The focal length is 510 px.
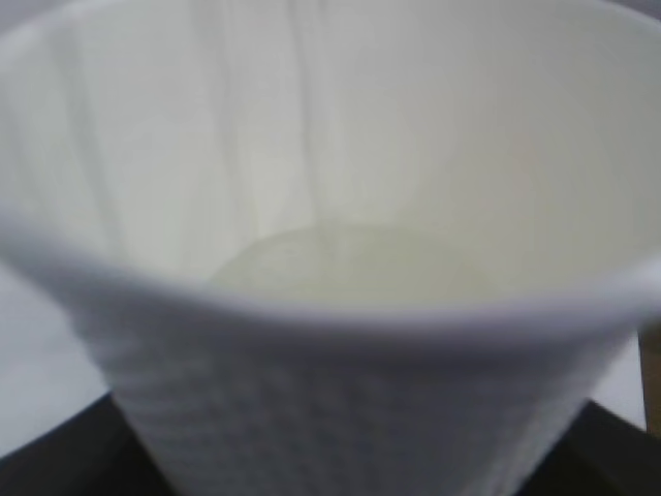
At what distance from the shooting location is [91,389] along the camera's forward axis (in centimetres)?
29.9

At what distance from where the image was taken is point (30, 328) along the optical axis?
13.24 inches

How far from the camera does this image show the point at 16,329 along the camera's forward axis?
0.33m

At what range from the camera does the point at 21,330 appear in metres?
0.33

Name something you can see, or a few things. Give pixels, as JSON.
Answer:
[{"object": "cup", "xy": [341, 258]}]

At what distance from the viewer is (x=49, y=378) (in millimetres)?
305

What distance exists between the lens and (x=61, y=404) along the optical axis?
0.956 feet
